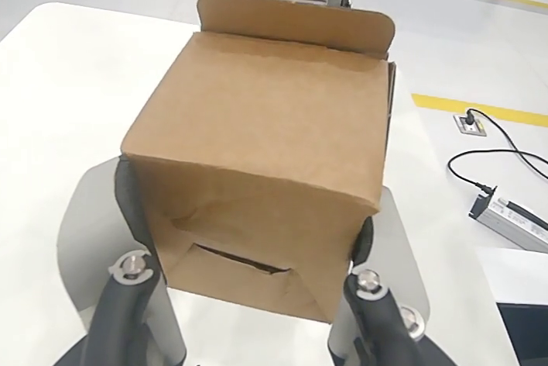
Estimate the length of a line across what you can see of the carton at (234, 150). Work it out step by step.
True span ~ 7.7 cm
Edges: (125, 135), (383, 171)
Apparent span = sqrt((383 - 125)**2 + (171 - 135)**2) = 260 px
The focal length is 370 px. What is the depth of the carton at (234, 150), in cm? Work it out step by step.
Depth = focal length * true span / apparent span = 370 * 7.7 / 260 = 11.0 cm
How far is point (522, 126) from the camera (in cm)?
163.5
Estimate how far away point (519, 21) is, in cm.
242.7
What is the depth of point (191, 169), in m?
0.106
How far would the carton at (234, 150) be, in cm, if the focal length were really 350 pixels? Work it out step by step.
Depth = focal length * true span / apparent span = 350 * 7.7 / 260 = 10.4 cm
